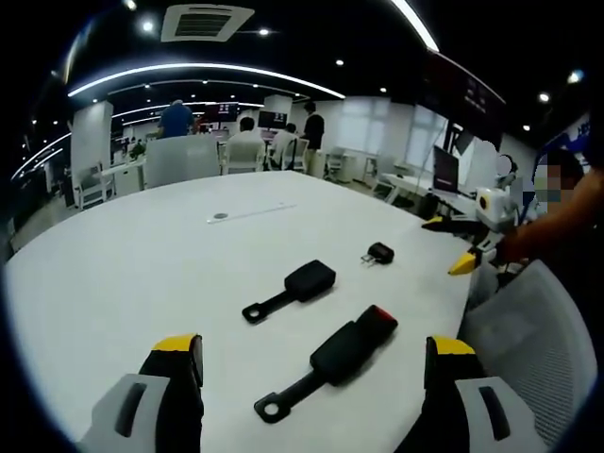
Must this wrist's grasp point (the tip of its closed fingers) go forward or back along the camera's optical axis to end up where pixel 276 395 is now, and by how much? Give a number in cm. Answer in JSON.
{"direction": "forward", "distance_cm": 4.3}

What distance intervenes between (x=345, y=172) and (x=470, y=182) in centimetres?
277.9

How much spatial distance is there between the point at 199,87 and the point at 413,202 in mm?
6021

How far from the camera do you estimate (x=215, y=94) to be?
4375 mm

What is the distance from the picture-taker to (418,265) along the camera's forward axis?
1.386 feet

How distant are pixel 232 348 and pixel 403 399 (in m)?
0.214

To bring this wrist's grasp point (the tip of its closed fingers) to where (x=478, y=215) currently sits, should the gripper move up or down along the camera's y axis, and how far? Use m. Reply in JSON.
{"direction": "up", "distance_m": 0.106}

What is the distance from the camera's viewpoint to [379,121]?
404.1 cm

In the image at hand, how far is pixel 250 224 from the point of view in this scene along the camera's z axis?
49.9 cm

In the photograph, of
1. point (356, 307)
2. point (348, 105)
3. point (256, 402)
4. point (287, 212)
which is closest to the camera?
point (256, 402)

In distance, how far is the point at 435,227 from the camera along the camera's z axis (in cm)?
31.4

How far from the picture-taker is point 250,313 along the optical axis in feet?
0.829

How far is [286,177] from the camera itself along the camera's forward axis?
3.462 feet

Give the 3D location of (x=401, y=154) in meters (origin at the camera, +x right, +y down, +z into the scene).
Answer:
(2.032, -1.956, 3.876)

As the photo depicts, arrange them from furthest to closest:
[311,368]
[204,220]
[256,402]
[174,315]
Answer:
[204,220]
[174,315]
[311,368]
[256,402]

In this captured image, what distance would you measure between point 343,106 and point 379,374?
603.3cm

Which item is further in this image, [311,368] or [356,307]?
[356,307]

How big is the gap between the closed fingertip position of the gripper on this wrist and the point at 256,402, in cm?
12.7

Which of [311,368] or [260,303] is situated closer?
[311,368]

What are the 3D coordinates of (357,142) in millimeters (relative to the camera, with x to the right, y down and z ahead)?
(1175, -2543, 4590)

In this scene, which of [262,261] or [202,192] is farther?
[202,192]

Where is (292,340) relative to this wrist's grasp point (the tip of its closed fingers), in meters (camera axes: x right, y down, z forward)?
(-0.028, 0.067, 0.114)

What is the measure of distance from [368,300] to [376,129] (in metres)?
5.012

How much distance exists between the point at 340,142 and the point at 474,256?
545.8cm

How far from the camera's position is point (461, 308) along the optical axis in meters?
0.298

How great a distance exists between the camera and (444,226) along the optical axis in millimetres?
307

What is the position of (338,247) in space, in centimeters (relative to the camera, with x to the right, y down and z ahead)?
(6.1, 1.5, 44.9)
